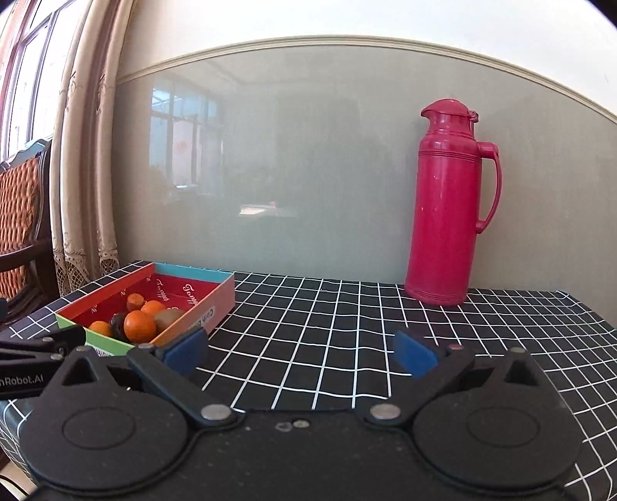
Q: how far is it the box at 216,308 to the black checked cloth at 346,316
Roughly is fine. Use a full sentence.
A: The real-world distance between the box at 216,308 and the black checked cloth at 346,316 is approximately 0.20 m.
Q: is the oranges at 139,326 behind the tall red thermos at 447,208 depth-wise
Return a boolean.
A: false
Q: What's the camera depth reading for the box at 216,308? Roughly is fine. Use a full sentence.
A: The range from the camera to the box at 216,308 is 0.39 m.
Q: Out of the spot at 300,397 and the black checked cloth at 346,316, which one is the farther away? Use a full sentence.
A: Of the spot at 300,397 and the black checked cloth at 346,316, the one sitting further away is the black checked cloth at 346,316.
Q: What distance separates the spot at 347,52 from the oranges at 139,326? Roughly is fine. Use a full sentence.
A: A straight line from the spot at 347,52 to the oranges at 139,326 would be 0.65 m long.
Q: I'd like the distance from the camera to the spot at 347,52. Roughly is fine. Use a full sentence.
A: The camera sees the spot at 347,52 at a depth of 0.50 m.
